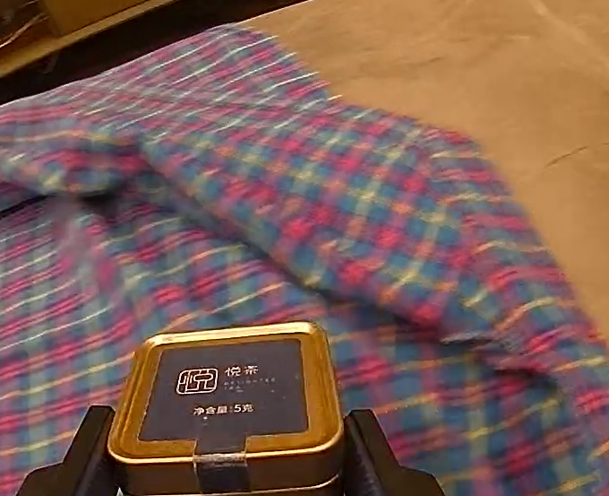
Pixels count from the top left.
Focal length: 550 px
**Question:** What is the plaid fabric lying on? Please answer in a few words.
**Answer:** A brown surface.

**Question:** Is it the case that the surface at <433, 15> is closer to the camera than the surface at <38, 152>? Yes or no?
**Answer:** No

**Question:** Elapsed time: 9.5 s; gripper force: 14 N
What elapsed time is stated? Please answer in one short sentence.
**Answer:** The stated elapsed time is 9.5 s.

**Question:** Which is nearer in depth, the cloth at <70, 317> or the small square tin at <231, 460>? Tell me briefly.
**Answer:** Looks like the small square tin.

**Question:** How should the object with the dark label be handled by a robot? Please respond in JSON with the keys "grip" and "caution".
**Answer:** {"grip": "Hold it by two opposite sides with gentle, even pressure.", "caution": "Keep it level and avoid squeezing hard enough to dent it or loosen the lid."}

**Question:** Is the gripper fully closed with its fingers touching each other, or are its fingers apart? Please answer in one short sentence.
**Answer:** The gripper is not fully closed, as its fingers are apart with an object between them.

